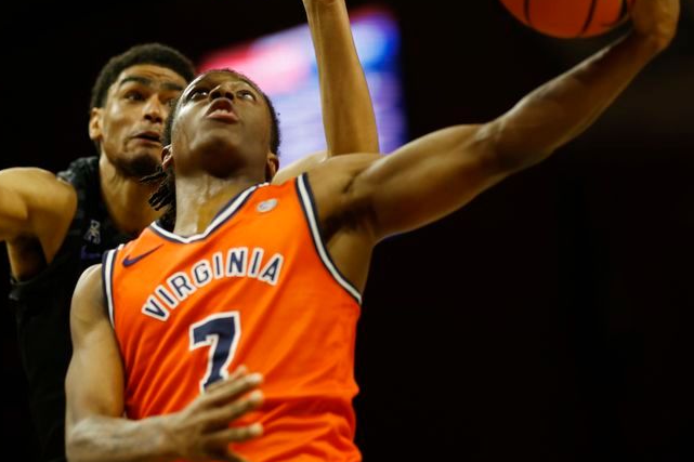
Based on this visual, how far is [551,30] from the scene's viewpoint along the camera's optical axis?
20.9 feet

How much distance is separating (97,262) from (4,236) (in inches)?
10.2

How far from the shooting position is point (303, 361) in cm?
641

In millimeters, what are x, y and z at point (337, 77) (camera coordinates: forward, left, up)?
(7900, 22, 353)

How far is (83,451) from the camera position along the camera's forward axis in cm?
635

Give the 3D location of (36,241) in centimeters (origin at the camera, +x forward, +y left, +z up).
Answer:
(858, 78, -3)

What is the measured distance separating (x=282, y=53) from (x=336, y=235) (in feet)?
50.4

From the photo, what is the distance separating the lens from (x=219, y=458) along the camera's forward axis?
5.76 m

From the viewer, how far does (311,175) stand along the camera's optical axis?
6795 mm

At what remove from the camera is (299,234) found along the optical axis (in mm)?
6608

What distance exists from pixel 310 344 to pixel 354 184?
1.29 ft

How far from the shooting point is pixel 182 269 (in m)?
6.73

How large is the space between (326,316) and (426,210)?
28 centimetres

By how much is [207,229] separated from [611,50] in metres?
1.08

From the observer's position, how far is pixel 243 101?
728cm

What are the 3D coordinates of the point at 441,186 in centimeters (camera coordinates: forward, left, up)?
(639, -17, 8)

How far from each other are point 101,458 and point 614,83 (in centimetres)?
115

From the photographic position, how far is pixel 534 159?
6204mm
